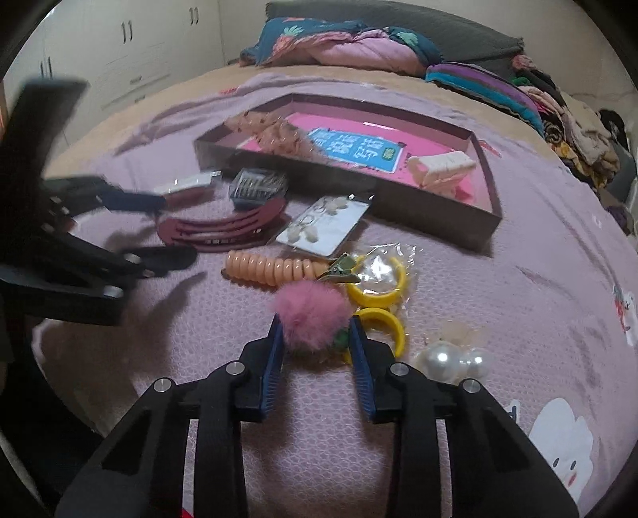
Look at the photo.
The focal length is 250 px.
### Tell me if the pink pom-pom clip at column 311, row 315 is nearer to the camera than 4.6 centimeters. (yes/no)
no

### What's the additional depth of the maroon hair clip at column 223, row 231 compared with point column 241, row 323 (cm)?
~4.1 centimeters

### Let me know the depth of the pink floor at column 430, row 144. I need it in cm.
~29.7 centimeters

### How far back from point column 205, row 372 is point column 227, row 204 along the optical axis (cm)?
~8.7 centimeters

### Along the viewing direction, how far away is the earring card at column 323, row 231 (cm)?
~15.7 centimeters

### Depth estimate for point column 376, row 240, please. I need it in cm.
~17.3 centimeters

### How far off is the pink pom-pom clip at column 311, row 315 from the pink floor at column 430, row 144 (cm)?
~31.4 centimeters

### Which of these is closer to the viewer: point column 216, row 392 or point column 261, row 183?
point column 216, row 392

